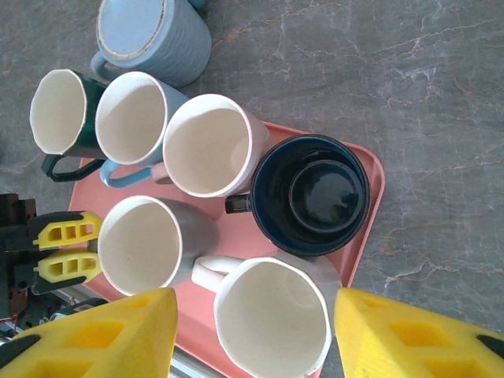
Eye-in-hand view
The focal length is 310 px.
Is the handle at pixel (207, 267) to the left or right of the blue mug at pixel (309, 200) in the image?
left
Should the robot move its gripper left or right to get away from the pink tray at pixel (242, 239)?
right
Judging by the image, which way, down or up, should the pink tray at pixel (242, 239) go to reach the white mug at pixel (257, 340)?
down
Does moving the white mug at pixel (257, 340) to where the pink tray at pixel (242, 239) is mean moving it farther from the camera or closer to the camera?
farther
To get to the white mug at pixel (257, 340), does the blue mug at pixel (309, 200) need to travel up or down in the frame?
down
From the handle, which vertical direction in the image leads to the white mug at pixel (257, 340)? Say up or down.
down
